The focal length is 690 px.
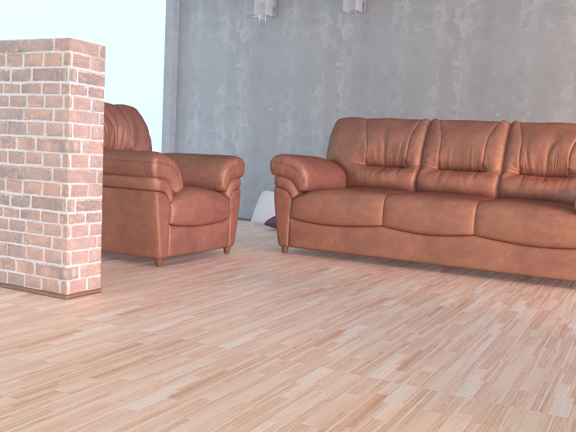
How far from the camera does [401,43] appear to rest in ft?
19.3

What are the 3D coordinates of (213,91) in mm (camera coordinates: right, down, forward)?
(-728, -1221, 6802)

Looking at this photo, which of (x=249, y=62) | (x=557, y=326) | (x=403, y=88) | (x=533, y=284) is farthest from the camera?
(x=249, y=62)

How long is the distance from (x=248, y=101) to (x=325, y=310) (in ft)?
13.3

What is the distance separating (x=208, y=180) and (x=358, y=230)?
980 millimetres

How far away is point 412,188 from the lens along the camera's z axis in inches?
187

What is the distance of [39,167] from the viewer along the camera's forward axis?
2.88 metres

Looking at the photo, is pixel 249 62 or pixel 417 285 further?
pixel 249 62

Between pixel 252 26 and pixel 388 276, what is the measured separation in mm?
3550

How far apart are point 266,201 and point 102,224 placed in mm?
2558

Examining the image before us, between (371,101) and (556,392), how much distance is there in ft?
14.2

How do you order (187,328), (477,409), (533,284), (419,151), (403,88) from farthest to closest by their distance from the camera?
(403,88) → (419,151) → (533,284) → (187,328) → (477,409)

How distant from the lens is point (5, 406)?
65.4 inches

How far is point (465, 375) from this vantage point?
2.10 metres

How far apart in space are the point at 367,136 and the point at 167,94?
2727 millimetres

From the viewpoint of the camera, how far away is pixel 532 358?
2325 millimetres

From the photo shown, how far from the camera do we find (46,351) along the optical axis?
212cm

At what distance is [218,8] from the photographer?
22.1 feet

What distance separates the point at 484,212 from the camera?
392cm

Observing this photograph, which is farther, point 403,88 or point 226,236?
point 403,88

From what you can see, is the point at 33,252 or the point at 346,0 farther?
the point at 346,0

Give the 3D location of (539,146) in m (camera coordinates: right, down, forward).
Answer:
(1.63, -0.45, 4.44)

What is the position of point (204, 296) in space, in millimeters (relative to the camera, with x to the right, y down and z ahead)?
(-373, 360, 3058)
